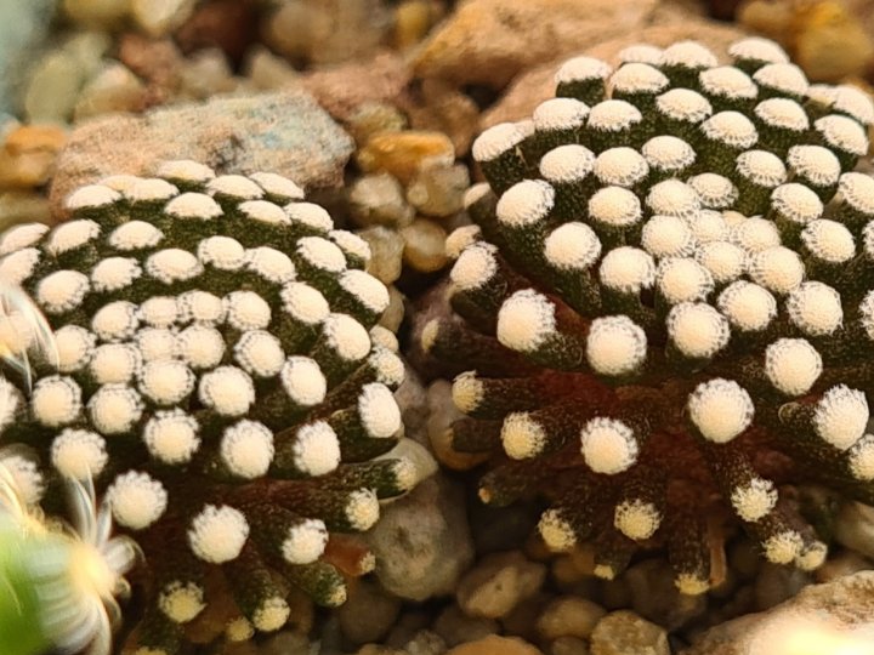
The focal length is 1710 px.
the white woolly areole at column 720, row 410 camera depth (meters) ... 0.078
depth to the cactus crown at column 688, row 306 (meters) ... 0.079
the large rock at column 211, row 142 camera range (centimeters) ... 9.6
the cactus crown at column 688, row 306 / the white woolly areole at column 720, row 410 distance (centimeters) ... 0.5
